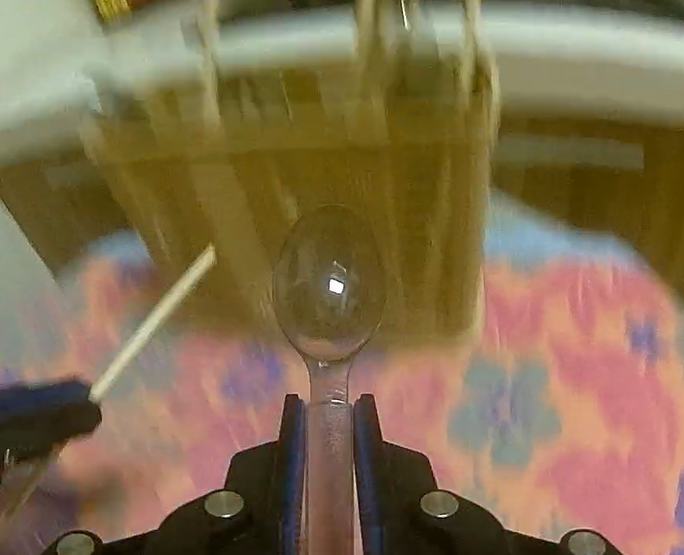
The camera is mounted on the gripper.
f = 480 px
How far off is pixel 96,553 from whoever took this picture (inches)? Pixel 96,553 sits about 2.4 in away.
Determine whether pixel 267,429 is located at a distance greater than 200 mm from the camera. Yes
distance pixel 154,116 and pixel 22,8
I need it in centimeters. It's about 58.6 cm.
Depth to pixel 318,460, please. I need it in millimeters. The depth is 104 mm.
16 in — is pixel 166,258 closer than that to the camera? Yes
